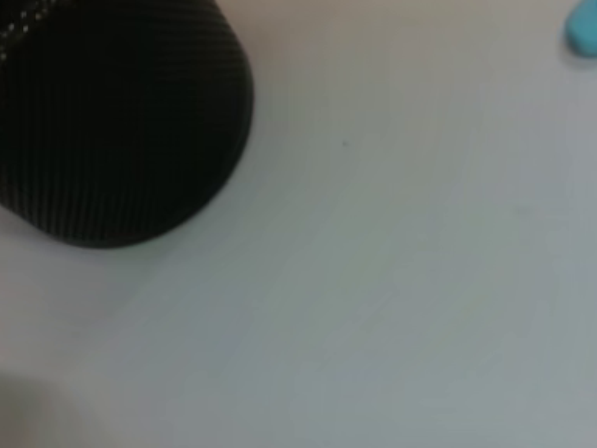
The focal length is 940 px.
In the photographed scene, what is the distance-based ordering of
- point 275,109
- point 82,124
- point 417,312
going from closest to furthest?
point 82,124 < point 417,312 < point 275,109

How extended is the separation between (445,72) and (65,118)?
10.9cm

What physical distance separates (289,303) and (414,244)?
3.6 centimetres

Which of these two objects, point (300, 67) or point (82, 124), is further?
point (300, 67)

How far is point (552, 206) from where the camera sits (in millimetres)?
239

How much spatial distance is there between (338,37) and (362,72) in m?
0.014

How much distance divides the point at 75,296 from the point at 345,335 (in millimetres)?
79

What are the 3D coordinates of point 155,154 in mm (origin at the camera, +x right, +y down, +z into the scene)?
(-35, -17, 230)

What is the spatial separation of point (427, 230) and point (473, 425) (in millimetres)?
52

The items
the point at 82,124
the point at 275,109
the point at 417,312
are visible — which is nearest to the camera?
the point at 82,124

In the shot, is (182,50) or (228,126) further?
(228,126)

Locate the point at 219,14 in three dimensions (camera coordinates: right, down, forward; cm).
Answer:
(-2.0, -5.3, 24.4)

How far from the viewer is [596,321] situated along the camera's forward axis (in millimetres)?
226

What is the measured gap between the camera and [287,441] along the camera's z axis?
0.235m

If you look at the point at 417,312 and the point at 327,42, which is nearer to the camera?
the point at 417,312

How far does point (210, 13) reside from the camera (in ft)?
0.767

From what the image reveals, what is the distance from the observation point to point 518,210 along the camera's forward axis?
241mm

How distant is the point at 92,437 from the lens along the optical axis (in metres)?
0.249

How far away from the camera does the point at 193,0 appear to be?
0.722 ft

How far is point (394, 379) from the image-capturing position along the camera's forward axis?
0.234m

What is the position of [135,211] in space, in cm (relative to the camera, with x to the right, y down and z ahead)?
(-4.2, -0.3, 24.5)

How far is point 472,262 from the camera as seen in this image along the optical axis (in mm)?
239

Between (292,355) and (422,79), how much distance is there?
84 millimetres
